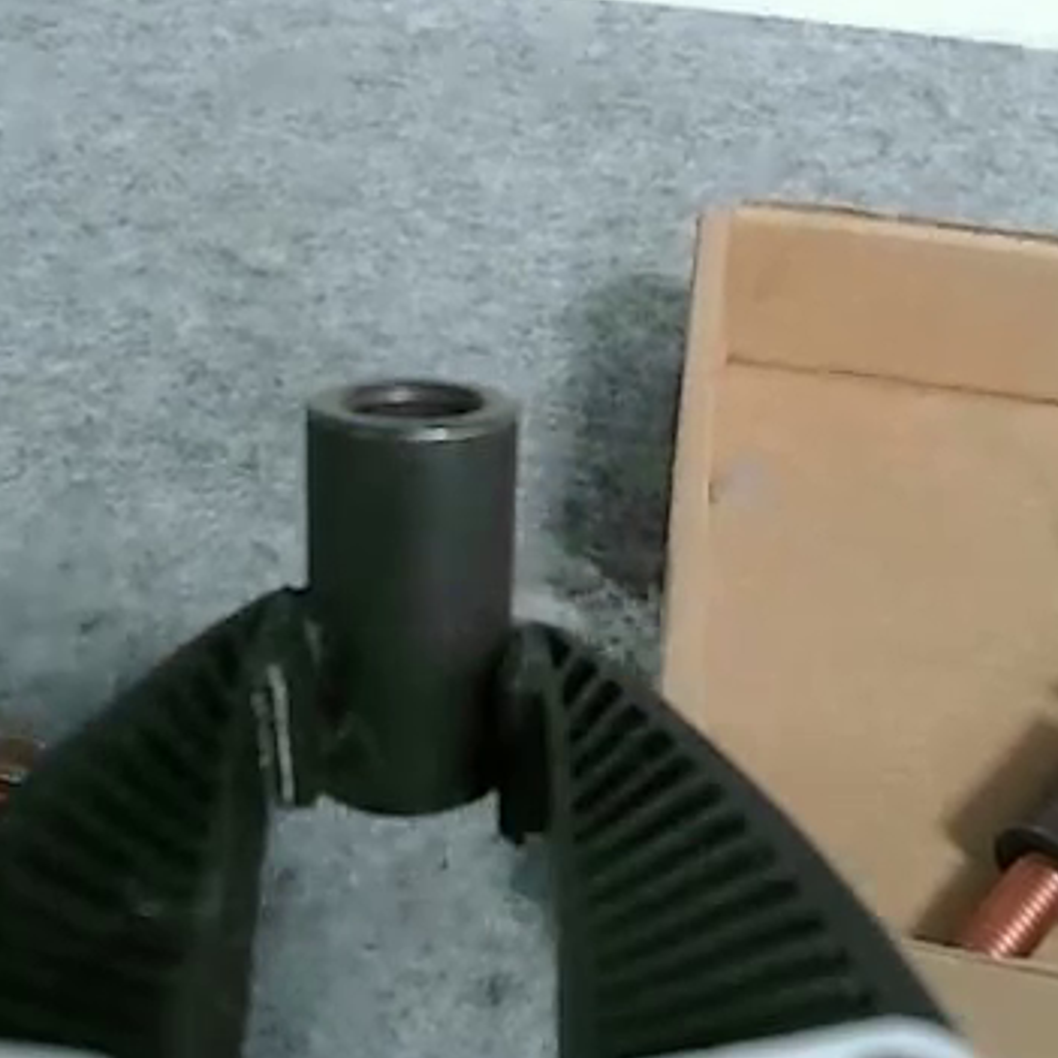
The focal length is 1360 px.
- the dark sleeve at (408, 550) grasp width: 1.9 cm
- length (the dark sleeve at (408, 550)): 4.0 cm
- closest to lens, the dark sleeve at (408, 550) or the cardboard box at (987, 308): the dark sleeve
